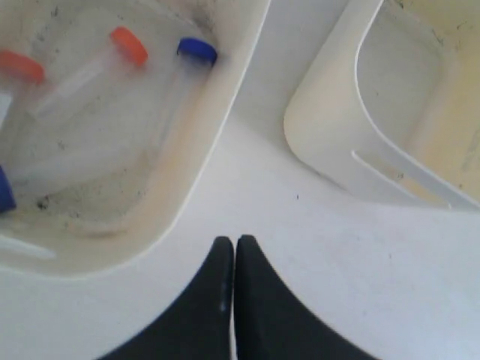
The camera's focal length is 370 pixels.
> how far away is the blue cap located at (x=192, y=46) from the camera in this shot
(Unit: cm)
Roughly 32 centimeters
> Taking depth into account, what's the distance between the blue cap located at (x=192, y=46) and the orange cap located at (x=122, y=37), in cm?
Roughly 6 centimeters
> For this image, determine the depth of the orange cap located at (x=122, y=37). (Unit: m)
Roughly 0.33 meters
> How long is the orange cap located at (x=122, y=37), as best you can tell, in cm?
Roughly 4 centimeters
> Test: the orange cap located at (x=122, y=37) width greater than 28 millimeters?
No
